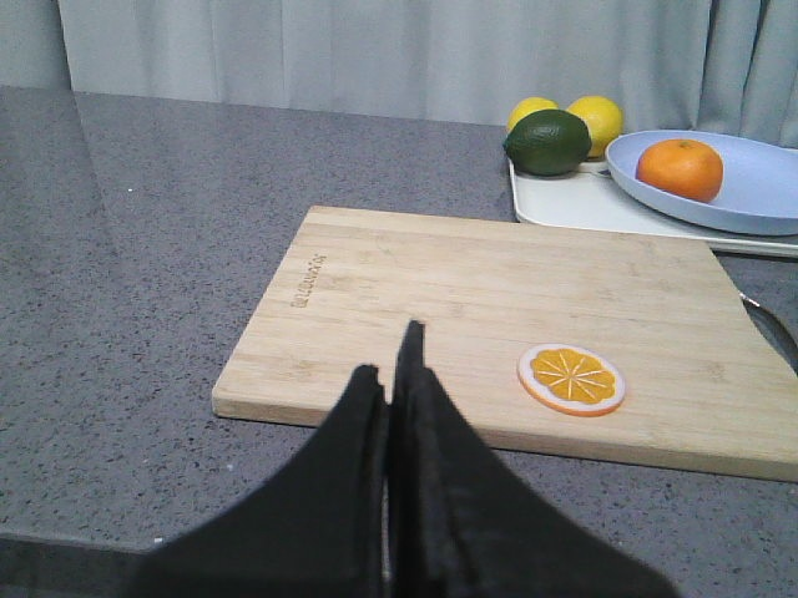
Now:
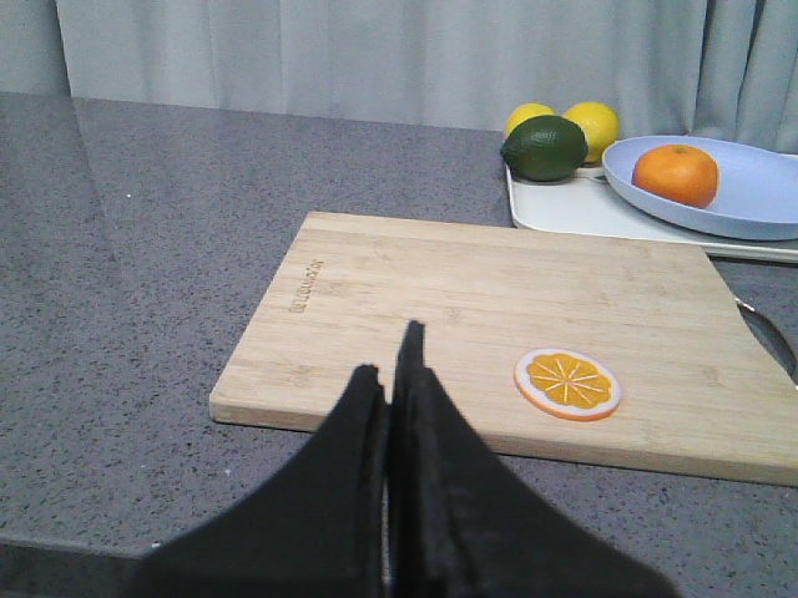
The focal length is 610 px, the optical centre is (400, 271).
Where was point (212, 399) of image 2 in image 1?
[214, 393]
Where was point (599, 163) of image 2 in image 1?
[602, 158]
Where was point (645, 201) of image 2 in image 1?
[649, 195]
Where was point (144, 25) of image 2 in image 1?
[145, 18]
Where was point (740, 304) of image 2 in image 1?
[744, 299]
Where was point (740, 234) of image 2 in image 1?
[744, 229]
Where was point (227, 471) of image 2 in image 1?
[229, 466]
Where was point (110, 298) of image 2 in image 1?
[111, 292]
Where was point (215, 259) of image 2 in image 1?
[216, 254]
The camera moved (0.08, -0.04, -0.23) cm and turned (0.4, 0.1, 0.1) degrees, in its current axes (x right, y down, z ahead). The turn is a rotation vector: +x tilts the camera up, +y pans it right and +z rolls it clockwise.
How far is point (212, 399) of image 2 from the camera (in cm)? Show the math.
Same point in image 1: (214, 393)
Lens distortion: small
Corrected for the turn = (214, 393) rotated by (-0.4, -0.1, -0.1) degrees = (213, 398)
Shift in x = 213 - 212 = 1 px, too small to triangulate
Depth ≈ 32.8 cm
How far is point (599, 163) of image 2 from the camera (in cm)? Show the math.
Same point in image 1: (602, 158)
Lens distortion: small
Corrected for the turn = (602, 158) rotated by (-0.4, -0.1, -0.1) degrees = (600, 162)
Shift in x = 600 - 599 = 1 px, too small to triangulate
Depth ≈ 71.2 cm
